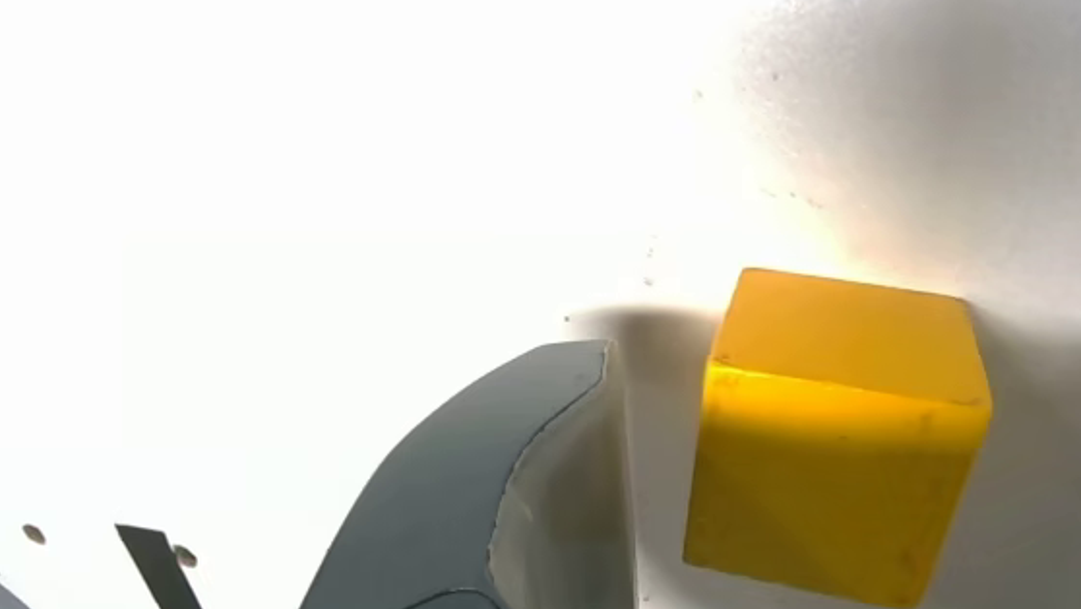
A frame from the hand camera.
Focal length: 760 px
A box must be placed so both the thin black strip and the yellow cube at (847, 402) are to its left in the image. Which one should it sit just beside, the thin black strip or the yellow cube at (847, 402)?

the yellow cube

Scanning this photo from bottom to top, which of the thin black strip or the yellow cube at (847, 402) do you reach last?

the yellow cube

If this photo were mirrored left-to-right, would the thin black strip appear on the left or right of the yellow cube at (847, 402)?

right

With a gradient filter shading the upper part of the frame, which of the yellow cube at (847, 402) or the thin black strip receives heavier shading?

the yellow cube

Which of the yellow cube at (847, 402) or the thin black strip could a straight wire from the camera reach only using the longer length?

the thin black strip

